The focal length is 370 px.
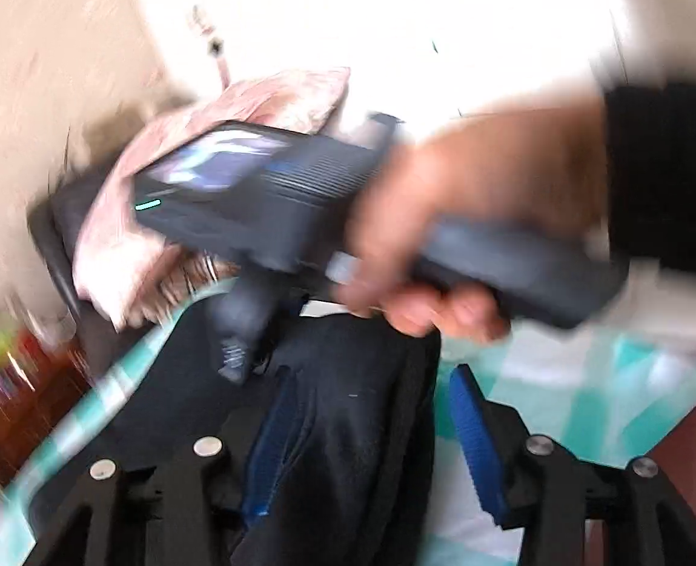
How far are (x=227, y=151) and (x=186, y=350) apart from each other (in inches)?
7.16

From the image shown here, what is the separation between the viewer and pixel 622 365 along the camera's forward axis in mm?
218

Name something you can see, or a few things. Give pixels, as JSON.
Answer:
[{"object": "pants", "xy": [353, 429]}]

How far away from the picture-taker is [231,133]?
0.545 feet

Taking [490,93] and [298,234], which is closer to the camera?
[298,234]

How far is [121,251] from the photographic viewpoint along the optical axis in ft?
2.051

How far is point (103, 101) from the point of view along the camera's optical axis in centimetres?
118.7

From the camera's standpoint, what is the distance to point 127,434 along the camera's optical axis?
22.6 centimetres

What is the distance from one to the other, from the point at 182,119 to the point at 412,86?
55.5 centimetres

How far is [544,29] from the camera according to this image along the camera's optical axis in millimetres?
558

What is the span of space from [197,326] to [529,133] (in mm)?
269

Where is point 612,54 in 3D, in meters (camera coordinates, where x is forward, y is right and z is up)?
(0.501, 0.523, 0.466)

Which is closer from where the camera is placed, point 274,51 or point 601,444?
point 601,444

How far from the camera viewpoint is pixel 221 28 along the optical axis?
1.032 meters

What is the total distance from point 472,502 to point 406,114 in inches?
35.56

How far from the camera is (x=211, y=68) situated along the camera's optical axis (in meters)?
1.182

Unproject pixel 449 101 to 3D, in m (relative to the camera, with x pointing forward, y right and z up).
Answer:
(0.796, 0.238, 0.437)

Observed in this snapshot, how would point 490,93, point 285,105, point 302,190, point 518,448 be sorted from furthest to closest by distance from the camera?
point 285,105 > point 490,93 > point 302,190 > point 518,448
